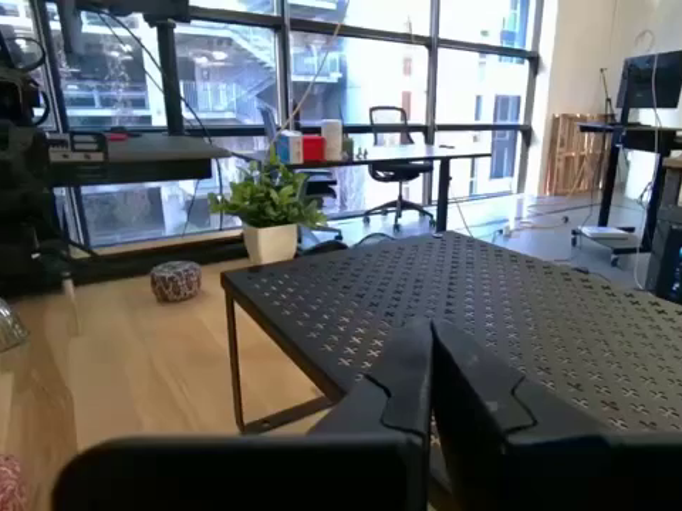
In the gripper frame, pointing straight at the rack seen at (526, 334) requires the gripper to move down.
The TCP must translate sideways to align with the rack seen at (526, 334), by 0.062 meters to the right.
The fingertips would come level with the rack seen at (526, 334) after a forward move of 0.123 meters.
